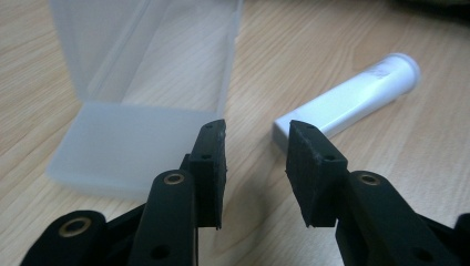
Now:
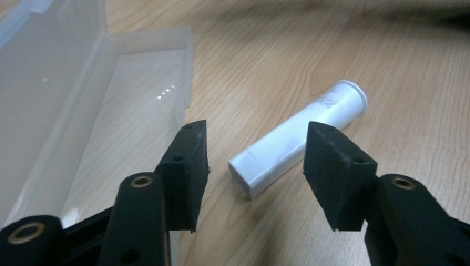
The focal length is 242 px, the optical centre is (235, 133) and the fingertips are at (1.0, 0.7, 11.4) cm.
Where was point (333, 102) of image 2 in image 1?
[384, 73]
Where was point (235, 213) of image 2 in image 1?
[274, 174]
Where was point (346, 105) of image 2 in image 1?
[396, 79]
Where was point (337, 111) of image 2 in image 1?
[386, 84]
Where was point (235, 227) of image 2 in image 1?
[275, 187]
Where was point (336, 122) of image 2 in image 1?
[384, 95]
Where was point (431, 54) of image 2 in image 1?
out of view
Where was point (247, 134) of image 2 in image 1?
[288, 100]
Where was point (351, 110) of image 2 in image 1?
[401, 84]
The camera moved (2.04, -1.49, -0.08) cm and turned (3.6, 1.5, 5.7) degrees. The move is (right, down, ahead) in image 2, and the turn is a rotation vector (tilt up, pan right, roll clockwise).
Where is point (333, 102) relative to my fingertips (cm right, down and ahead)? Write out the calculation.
Same point in image 1: (384, 73)
Lens distortion: small
Corrected for the turn = (384, 73) rotated by (-3.6, -1.5, -5.7) degrees = (368, 76)
Parallax in x = 368 − 333 = 35 px
Pixels from centre = 368 − 235 = 133 px
Depth = (focal length × move right − pixels from centre × move ahead) / parallax = (242 × 2.04 − 133 × (-0.08)) / 35 = (493.68 − (-10.64)) / 35 = 504.32 / 35 = 14.4 cm
Right of the camera = (x − centre x) × depth / focal length = (333 − 235) × 14.4 / 242 = 5.8 cm
Down from the camera = (y − centre y) × depth / focal length = (102 − 133) × 14.4 / 242 = -1.8 cm
From the fingertips = (right, down, depth) − fingertips = (5.8, -1.8, 14.4) − (1.0, 0.7, 11.4) = (4.8, -2.5, 3.0) cm
Would closing now pinch that exact spot? no
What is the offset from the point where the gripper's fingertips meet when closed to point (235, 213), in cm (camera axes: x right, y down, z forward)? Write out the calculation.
Same point in image 1: (274, 174)
Lens distortion: small
Corrected for the turn = (274, 174) rotated by (-3.6, -1.5, -5.7) degrees = (273, 186)
Parallax in x = 273 − 235 = 38 px
Pixels from centre = 273 − 235 = 38 px
Depth = (focal length × move right − pixels from centre × move ahead) / parallax = (242 × 2.04 − 38 × (-0.08)) / 38 = (493.68 − (-3.04)) / 38 = 496.72 / 38 = 13.1 cm
Right of the camera = (x − centre x) × depth / focal length = (235 − 235) × 13.1 / 242 = 0.0 cm
Down from the camera = (y − centre y) × depth / focal length = (213 − 133) × 13.1 / 242 = 4.3 cm
From the fingertips = (right, down, depth) − fingertips = (0.0, 4.3, 13.1) − (1.0, 0.7, 11.4) = (-1.0, 3.6, 1.7) cm
Would closing now pinch that exact spot? no
